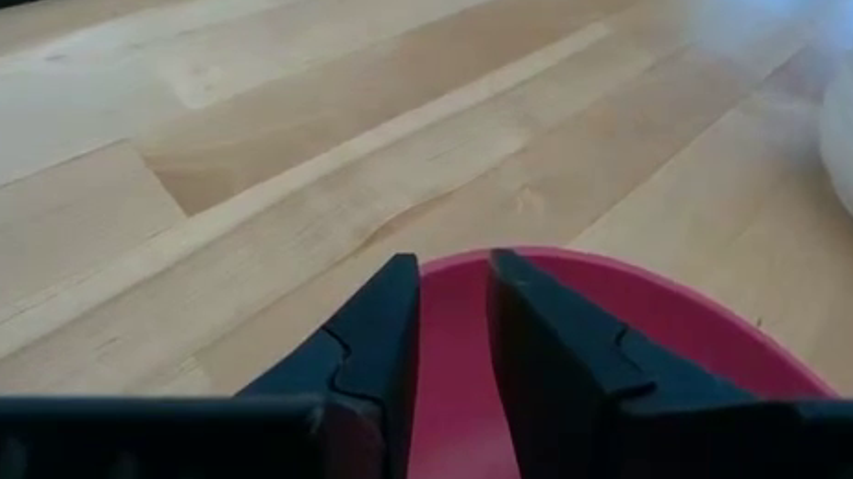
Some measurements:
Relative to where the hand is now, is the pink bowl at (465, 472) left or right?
right
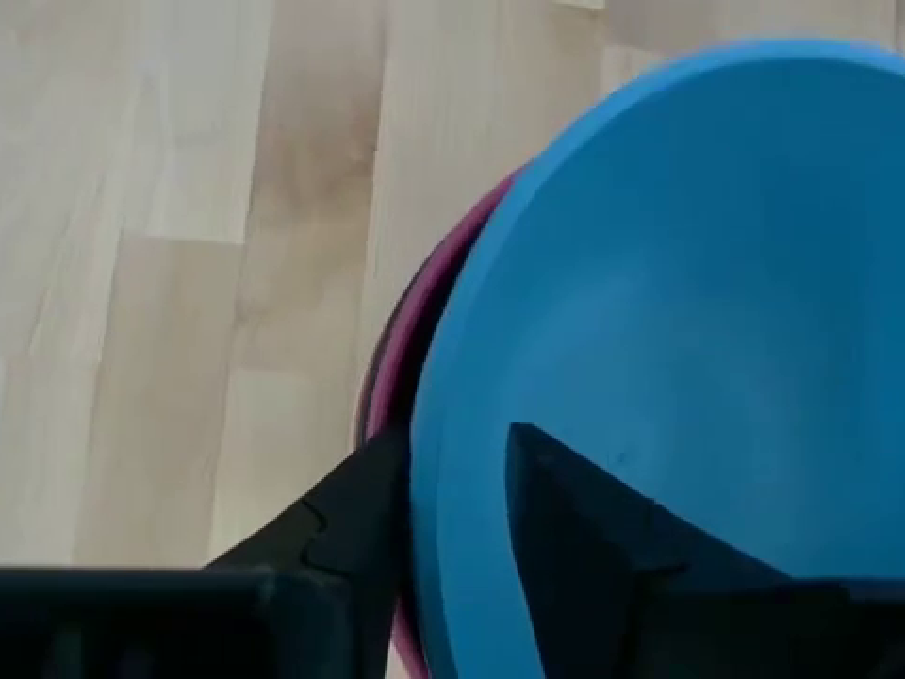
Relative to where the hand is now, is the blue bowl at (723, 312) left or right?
right
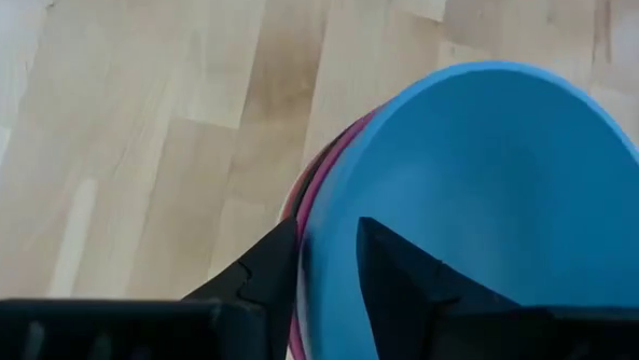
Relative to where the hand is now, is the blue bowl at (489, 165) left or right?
right
